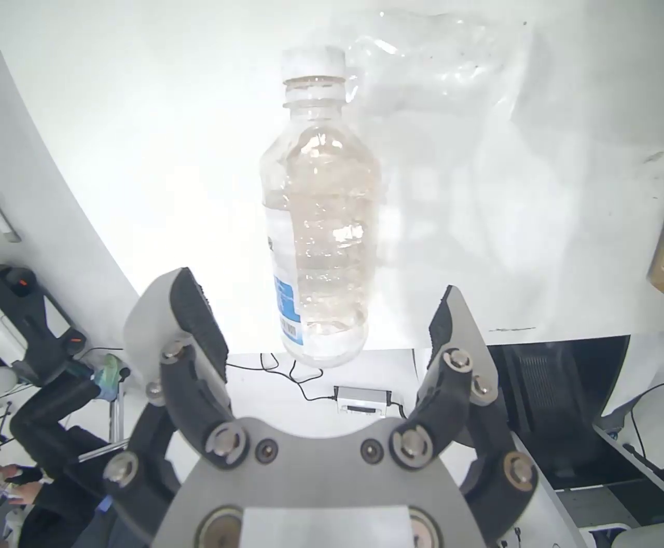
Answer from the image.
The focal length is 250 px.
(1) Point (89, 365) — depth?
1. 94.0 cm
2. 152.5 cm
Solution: 2.
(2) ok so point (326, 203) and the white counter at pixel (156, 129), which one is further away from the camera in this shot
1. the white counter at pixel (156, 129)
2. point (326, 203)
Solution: 1.
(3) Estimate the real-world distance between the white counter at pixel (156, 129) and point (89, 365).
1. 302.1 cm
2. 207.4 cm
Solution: 2.
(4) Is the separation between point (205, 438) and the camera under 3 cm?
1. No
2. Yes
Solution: 1.
